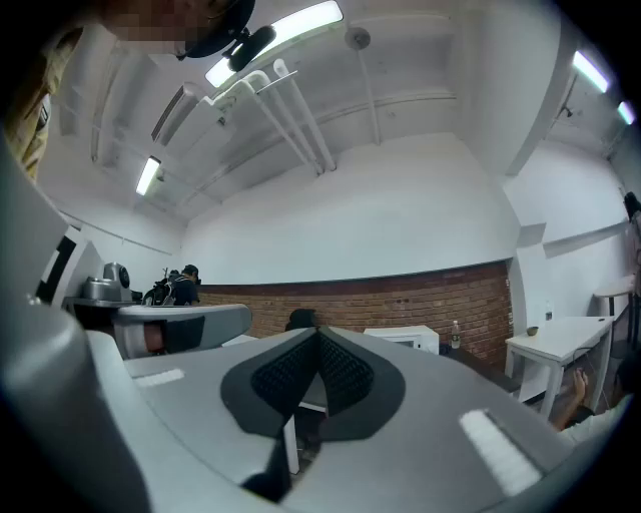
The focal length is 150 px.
Q: What's the camera's distance to pixel <233, 250> (centimeters)? Just the number.
A: 210
Q: I'd like to know the distance between pixel <276, 164> and pixel <260, 301>. [centimeters] Just the number.
A: 195
Q: In this photo, does pixel <421, 225> lie less than 250 centimeters from the point the shot was taken from? True or false?
A: True.
Q: From where this photo was taken, how far away is pixel <292, 127> (centimeters)? Just the number.
A: 122
Q: Checking: how far is pixel <260, 301> from my camera right now (centimeters)? Just the number.
A: 183
Q: At what distance from the camera does pixel <276, 164> appear (centimeters)? Just the number.
A: 202
Q: Quick one: depth of pixel <393, 156> (centimeters)? Just the number.
A: 148
